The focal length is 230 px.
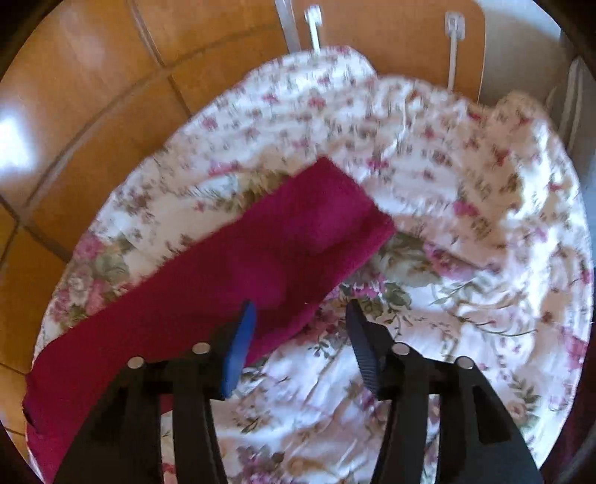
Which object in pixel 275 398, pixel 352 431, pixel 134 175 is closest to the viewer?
pixel 352 431

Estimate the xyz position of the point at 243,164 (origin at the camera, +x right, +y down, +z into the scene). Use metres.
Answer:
(-0.065, -0.102, 0.255)

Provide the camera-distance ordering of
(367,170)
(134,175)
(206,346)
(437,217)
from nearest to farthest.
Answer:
(206,346) < (437,217) < (367,170) < (134,175)

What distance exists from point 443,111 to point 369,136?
5.89 inches

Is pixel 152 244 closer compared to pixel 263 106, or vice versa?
pixel 152 244

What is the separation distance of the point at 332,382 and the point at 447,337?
3.10 inches

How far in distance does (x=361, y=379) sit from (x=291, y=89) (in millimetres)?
443

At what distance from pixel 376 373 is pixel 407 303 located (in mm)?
79

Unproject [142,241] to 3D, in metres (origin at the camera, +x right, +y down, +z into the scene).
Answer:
(-0.182, -0.009, 0.225)

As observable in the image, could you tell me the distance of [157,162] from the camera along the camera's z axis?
305 mm

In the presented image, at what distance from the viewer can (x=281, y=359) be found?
0.135 metres

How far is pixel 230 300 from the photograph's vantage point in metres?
0.160

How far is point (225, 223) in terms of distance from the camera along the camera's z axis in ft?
0.692

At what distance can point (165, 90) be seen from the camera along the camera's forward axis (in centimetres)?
32.2

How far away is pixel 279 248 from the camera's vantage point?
170 mm

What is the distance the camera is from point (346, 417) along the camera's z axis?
106mm

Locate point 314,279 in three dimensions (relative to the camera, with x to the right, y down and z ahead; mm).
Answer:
(11, 20, 153)

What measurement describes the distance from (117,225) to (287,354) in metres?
0.293

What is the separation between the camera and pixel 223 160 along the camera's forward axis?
0.270m

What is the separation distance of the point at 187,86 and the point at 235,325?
0.507 metres

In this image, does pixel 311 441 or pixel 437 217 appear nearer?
pixel 311 441

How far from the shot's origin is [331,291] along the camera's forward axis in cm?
15.0
